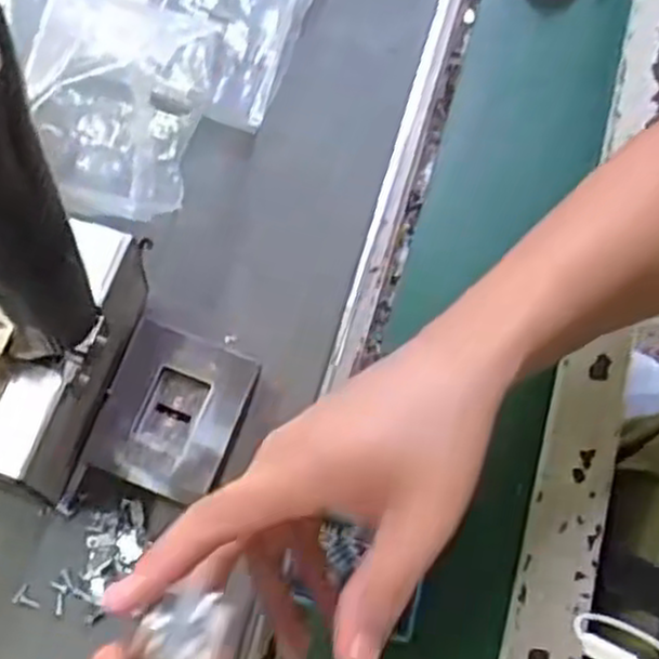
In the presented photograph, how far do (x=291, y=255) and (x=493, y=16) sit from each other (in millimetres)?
248

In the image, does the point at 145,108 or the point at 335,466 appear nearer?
the point at 335,466

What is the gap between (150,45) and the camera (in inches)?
18.52

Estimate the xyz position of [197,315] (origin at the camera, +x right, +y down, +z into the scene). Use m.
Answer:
(-0.076, -0.008, 0.475)

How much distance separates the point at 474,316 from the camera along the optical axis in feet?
1.166

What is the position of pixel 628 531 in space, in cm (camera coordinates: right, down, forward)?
(16.1, 11.0, 48.5)

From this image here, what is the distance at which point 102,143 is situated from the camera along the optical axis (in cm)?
48.3

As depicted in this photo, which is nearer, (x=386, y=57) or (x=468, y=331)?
(x=468, y=331)

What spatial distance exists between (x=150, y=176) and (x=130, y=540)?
0.673ft

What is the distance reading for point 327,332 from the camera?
0.490 metres

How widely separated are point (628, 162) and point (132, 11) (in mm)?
274

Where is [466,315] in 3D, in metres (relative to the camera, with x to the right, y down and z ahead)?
(0.056, -0.006, 0.357)

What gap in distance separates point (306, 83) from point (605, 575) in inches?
12.78

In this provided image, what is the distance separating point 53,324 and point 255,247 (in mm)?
199

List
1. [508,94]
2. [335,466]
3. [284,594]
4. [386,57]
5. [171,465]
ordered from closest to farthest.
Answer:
[335,466] < [284,594] < [171,465] < [386,57] < [508,94]

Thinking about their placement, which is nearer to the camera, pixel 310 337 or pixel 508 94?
pixel 310 337

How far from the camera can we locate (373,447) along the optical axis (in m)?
0.305

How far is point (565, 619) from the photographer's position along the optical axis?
1.497 feet

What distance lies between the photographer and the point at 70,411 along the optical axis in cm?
36.8

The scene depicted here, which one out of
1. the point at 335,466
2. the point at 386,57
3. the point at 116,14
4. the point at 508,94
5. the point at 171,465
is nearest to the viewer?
the point at 335,466

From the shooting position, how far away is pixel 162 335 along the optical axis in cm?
42.5

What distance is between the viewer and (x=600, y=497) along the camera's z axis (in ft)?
1.589

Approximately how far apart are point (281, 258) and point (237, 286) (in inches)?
1.23
